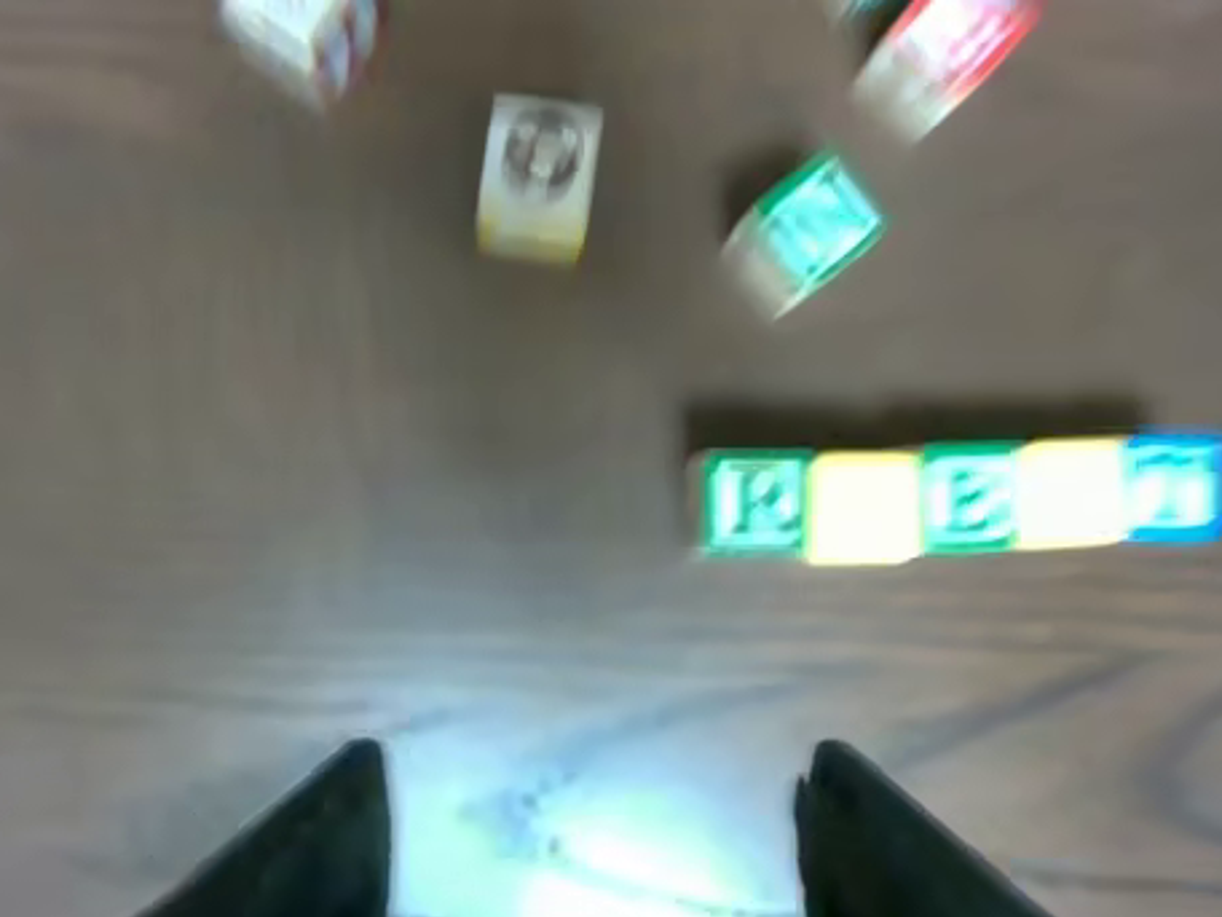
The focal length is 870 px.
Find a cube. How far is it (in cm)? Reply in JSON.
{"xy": [542, 135], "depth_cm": 23.6}
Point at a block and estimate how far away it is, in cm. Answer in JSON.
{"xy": [864, 483], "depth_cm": 24.2}
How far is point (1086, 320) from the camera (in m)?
0.28
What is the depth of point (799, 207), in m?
0.24
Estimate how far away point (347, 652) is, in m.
0.26
